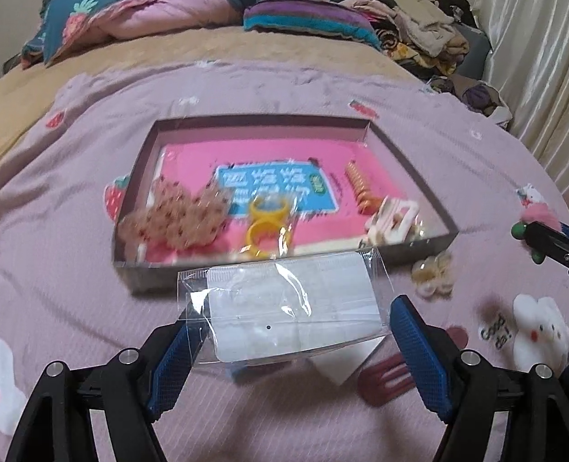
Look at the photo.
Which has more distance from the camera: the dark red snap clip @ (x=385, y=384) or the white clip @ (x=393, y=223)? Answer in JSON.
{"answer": "white clip"}

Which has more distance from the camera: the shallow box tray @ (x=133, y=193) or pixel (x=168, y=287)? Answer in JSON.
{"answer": "shallow box tray @ (x=133, y=193)"}

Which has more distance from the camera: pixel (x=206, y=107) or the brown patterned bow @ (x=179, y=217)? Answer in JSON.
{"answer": "pixel (x=206, y=107)"}

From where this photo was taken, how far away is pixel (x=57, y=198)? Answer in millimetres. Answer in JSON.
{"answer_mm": 252}

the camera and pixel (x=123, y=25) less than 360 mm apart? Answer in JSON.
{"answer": false}

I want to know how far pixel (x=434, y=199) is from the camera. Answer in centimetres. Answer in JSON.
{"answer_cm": 27.5}

